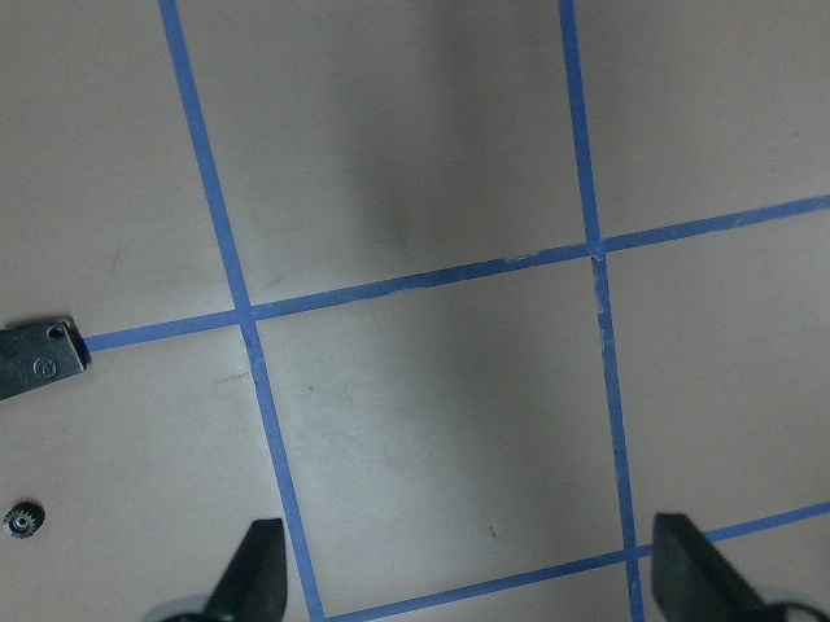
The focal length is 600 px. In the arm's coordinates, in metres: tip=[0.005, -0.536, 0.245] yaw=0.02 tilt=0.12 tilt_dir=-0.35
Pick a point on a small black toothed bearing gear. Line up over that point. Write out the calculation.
Small black toothed bearing gear: pixel (23, 518)
Going straight down, the gripper lands at: (399, 341)
Error right in the picture ~ -0.255 m
Error up in the picture ~ -0.110 m
Picture right, in the arm's axes = (cos(yaw), sin(yaw)) = (cos(0.02), sin(0.02)) = (1.000, 0.020)
Picture up, in the arm's axes = (-sin(yaw), cos(yaw)) = (-0.020, 1.000)
Move = error right * picture right + error up * picture up = -0.255 * (1.000, 0.020) + (-0.110) * (-0.020, 1.000) = (-0.253, -0.115) m
Goal = tip + move = (0.005, -0.536) + (-0.253, -0.115) = (-0.248, -0.651) m
Length of the move = sqrt((-0.253)**2 + (-0.115)**2) = 0.278 m
Lined up to begin with (within 0.02 m)? 0.278 >= 0.02, so no
